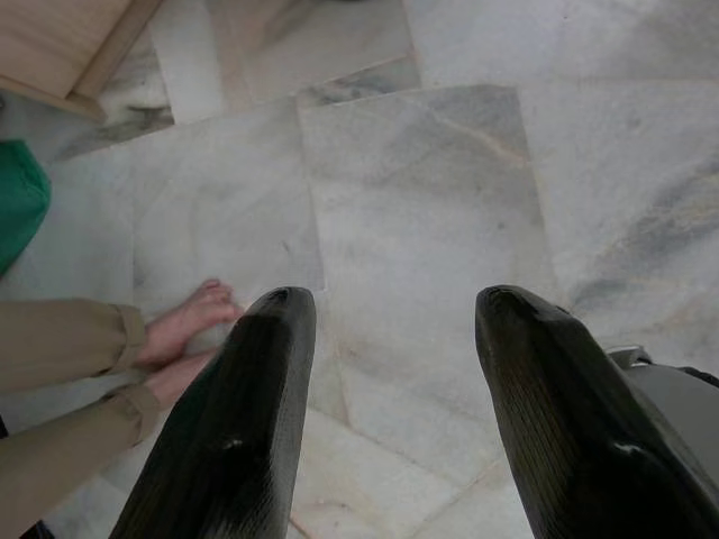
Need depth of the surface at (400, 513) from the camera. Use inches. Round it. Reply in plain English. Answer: Approximately 27 inches.
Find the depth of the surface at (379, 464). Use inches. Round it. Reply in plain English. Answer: Estimated at 27 inches.
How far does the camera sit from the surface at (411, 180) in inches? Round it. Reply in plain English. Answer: Roughly 27 inches from the viewpoint.
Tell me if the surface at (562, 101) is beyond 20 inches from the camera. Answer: yes
